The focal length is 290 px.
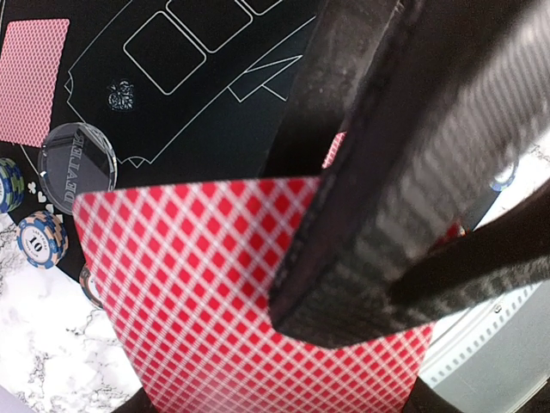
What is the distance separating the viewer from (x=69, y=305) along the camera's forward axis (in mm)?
192

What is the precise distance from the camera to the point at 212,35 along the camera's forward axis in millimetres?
143

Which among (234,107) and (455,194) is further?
(234,107)

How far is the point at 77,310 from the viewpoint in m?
0.194

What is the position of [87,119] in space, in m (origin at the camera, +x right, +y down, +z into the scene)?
(-0.122, -0.059, 0.149)

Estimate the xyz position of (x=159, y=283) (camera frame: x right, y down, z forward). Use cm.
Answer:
(-2.0, 1.2, 4.4)

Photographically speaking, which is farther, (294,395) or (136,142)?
(136,142)

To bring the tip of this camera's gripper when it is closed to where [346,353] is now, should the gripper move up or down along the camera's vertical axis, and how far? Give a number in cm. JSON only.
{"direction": "up", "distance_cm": 2.8}

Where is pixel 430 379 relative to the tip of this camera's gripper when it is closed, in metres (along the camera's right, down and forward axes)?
(0.176, 0.145, 0.180)

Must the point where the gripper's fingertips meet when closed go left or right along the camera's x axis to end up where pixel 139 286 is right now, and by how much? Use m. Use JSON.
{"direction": "left", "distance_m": 0.025}

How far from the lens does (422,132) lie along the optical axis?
2.1 centimetres

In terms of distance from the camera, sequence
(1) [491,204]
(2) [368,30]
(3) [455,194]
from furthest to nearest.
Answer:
(1) [491,204]
(2) [368,30]
(3) [455,194]

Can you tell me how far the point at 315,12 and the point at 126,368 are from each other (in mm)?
321

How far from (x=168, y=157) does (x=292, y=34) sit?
103mm

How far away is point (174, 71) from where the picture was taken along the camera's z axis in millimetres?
147

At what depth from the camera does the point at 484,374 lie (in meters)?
0.293

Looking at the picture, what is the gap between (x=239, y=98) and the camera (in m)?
0.157

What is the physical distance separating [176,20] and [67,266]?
0.189 metres

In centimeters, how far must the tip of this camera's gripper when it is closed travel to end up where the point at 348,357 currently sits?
5.4

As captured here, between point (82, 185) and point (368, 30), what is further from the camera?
point (82, 185)

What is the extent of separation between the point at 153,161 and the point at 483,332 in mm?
365

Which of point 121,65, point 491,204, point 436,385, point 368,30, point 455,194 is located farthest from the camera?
point 436,385

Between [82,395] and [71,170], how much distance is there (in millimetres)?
265

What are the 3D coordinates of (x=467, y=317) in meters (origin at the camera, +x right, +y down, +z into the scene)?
(0.194, 0.108, 0.243)

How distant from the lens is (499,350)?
0.913ft

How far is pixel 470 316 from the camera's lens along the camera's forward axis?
24.3cm

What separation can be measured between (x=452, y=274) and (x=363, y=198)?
2.1 cm
